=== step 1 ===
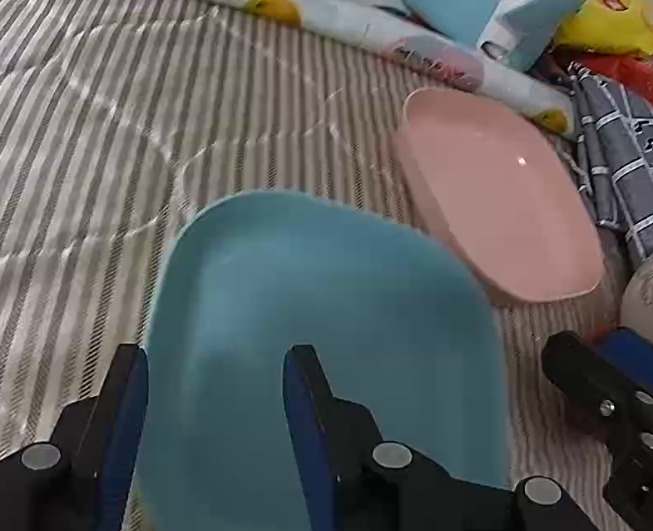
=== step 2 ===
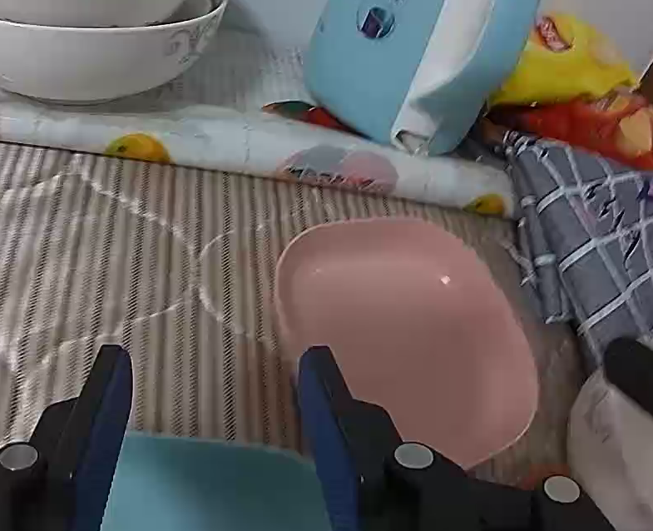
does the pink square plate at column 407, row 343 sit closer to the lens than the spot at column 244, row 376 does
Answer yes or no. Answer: No.
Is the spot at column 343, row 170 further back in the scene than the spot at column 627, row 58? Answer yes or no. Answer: No.
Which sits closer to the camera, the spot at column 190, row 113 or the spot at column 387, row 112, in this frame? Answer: The spot at column 190, row 113.
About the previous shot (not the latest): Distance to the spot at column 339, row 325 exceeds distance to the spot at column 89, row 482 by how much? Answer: 5.1 in.
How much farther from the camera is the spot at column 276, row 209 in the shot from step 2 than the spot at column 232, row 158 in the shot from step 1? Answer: 2.6 in.
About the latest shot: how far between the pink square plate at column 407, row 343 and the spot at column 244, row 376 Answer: 3.8 in.
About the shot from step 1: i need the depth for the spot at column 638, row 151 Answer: 13.7 in.
